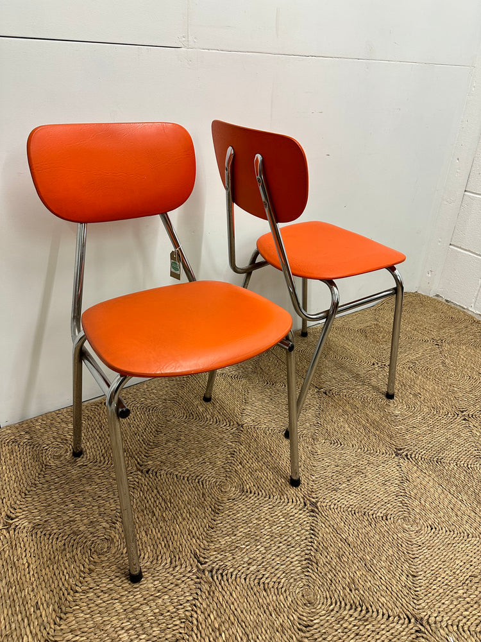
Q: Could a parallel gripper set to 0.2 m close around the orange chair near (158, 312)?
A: No.
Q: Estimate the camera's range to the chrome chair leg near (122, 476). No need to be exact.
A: 1.2 m or so.
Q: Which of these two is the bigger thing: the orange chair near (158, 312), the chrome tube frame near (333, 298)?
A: The orange chair is the bigger object.
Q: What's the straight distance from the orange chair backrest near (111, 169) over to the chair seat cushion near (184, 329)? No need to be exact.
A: That's roughly 0.4 m.
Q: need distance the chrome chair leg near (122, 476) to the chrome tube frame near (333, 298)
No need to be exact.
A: I'd say 0.6 m.
